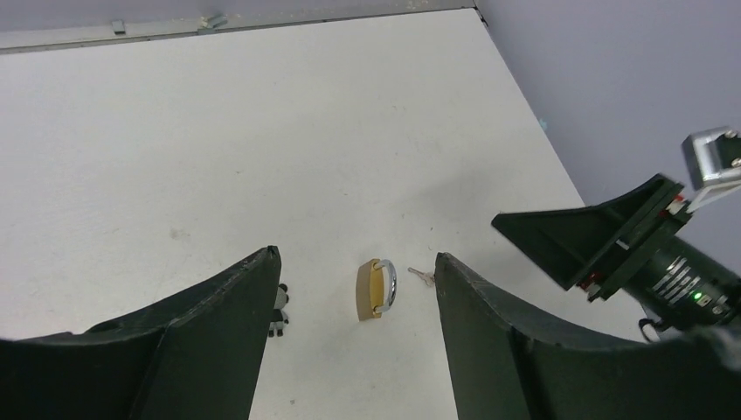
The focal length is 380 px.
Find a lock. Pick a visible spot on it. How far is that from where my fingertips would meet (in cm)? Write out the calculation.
Where the fingertips would meet: at (355, 257), depth ≈ 14.9 cm
Lock: at (374, 297), depth ≈ 42.3 cm
Ahead = object depth - fingertip depth = 42.3 - 14.9 = 27.4 cm
Right of the fingertips ≈ 1.2 cm
Down from the fingertips ≈ 7.6 cm
Distance = √(ahead² + right² + down²) = √(27.4² + 1.2² + 7.6²) = 28.5 cm
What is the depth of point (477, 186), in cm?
58.9
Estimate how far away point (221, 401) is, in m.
0.095
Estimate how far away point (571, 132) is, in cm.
68.8
